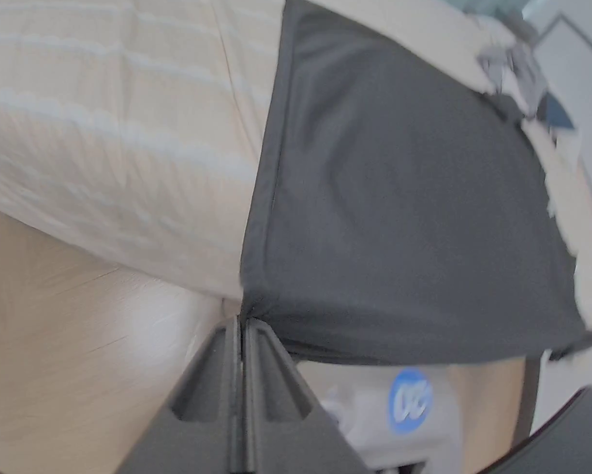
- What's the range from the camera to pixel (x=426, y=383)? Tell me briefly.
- The scene depth at pixel (x=426, y=383) is 14.7 inches.
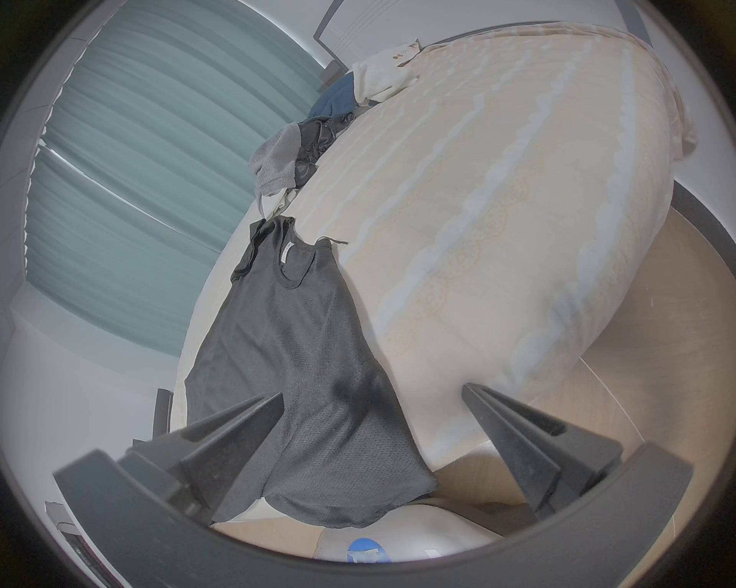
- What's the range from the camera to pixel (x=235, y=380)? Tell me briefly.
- The scene depth at pixel (x=235, y=380) is 9.0 inches.
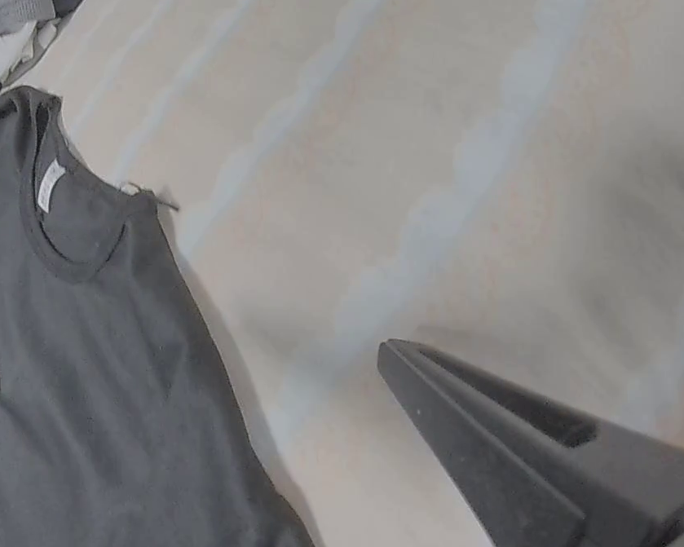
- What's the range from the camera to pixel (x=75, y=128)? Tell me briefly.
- The scene depth at pixel (x=75, y=128) is 9.1 inches.
